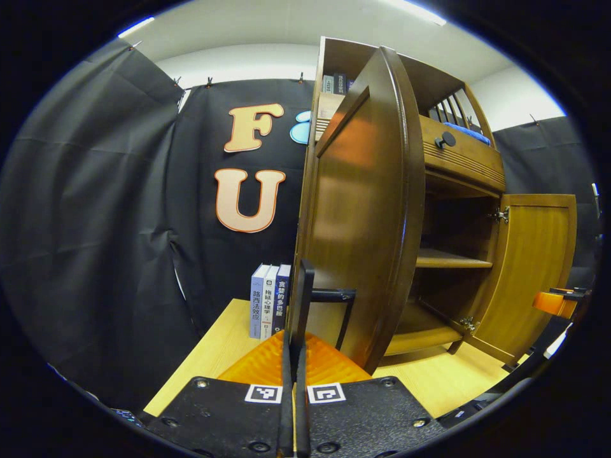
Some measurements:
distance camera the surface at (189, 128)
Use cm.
about 76 cm
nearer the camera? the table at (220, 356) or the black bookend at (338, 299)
the black bookend
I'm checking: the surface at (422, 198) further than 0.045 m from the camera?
yes
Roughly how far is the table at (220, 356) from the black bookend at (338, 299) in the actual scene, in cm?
about 51 cm
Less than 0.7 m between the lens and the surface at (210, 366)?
yes
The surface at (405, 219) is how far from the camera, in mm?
about 91 mm
